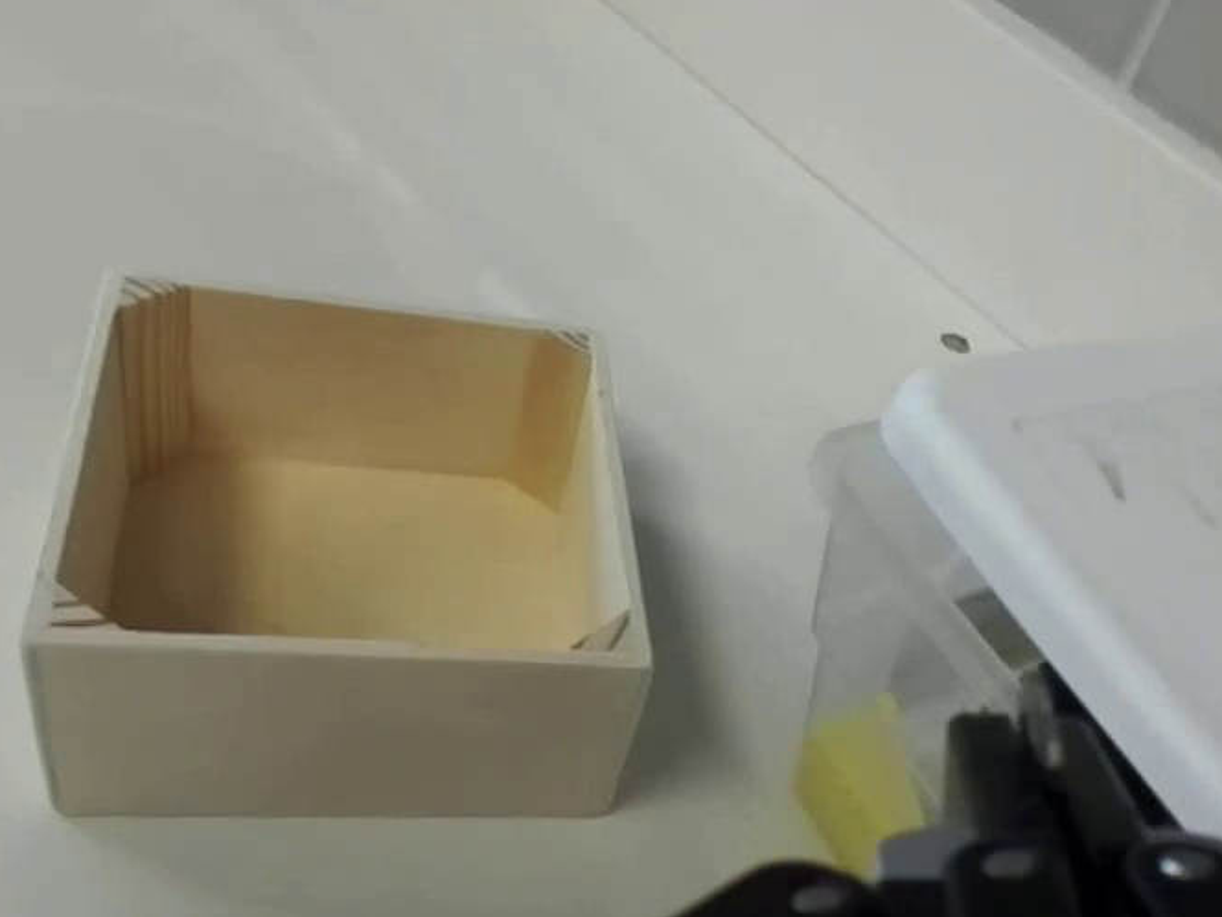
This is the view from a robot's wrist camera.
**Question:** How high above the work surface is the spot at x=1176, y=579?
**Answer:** 12.1 centimetres

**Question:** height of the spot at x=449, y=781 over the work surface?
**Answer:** 1.5 centimetres

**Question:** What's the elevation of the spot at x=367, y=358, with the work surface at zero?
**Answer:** 4.3 centimetres

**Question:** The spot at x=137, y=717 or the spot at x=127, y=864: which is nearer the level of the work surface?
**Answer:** the spot at x=127, y=864

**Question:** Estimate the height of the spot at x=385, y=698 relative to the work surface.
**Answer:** 4.6 centimetres

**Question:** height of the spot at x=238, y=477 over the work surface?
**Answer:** 0.0 centimetres

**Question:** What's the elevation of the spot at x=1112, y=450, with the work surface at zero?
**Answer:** 12.2 centimetres

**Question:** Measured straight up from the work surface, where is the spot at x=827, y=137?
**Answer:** 1.6 centimetres

